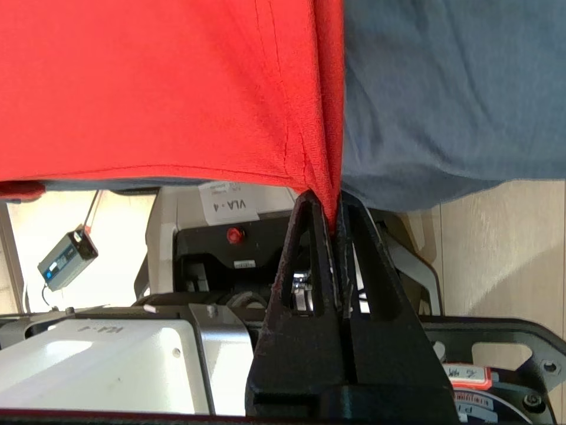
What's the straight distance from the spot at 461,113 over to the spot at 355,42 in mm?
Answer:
64 mm
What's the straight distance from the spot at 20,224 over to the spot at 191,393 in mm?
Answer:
1235 mm
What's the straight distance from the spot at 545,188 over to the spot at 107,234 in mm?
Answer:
1066 mm
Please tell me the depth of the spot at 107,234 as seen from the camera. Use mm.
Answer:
1105 mm
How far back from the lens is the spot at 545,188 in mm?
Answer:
629 mm
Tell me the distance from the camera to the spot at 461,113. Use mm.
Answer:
188 mm
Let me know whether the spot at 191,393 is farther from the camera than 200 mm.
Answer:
yes
